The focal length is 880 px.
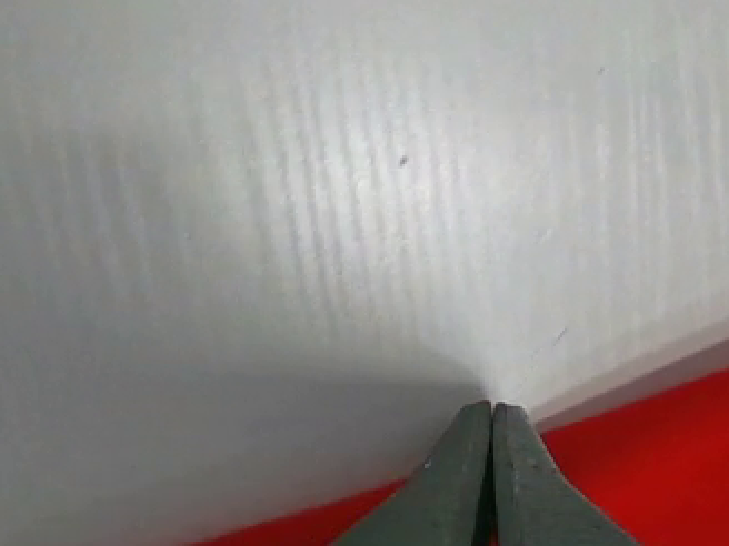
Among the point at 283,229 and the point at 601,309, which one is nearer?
the point at 283,229

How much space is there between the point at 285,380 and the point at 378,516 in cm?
4.2

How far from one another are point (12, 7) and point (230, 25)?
0.084ft

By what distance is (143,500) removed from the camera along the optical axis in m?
0.127

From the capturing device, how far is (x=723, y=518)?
15.7cm

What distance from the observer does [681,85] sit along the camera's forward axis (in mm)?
147

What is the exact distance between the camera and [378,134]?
0.130m

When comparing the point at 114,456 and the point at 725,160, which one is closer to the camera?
the point at 114,456

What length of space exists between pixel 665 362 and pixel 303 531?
74mm

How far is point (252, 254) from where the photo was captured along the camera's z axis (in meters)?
0.127

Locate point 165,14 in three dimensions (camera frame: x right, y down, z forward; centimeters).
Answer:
(-2.5, -3.3, 11.8)

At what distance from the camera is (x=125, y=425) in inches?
4.91

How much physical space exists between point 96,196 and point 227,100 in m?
0.021

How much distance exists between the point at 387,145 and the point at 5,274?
0.054 metres

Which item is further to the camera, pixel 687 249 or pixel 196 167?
pixel 687 249

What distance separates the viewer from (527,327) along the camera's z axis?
5.72 inches

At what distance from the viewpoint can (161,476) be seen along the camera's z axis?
127mm

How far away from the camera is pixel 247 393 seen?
130 millimetres

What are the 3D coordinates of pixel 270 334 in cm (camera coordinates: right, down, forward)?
(-1.4, 0.9, 12.9)

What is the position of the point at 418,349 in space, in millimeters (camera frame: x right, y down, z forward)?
(9, 13, 139)

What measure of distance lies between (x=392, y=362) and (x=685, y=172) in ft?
0.209
